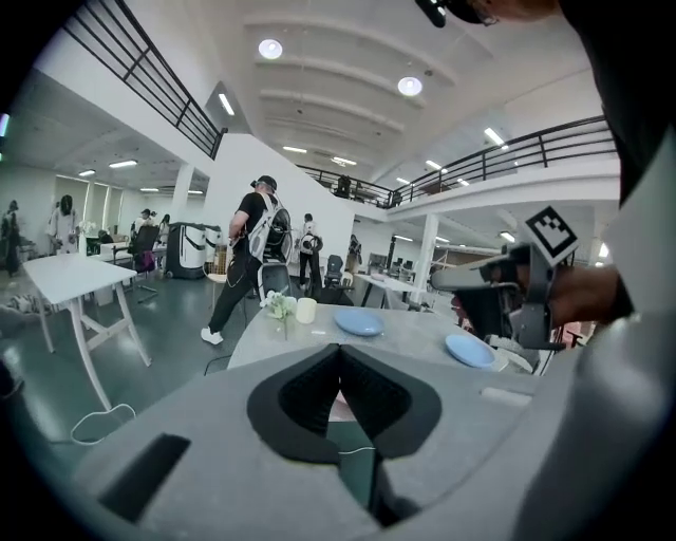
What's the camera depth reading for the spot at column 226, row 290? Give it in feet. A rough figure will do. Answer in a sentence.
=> The camera's distance to the spot at column 226, row 290 comes out to 4 feet.
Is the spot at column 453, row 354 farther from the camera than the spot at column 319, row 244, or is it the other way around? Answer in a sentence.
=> Between the spot at column 453, row 354 and the spot at column 319, row 244, the more distant from the lens is the spot at column 319, row 244.
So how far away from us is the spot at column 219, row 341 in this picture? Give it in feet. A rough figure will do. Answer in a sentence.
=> The spot at column 219, row 341 sits 4 feet from the camera.
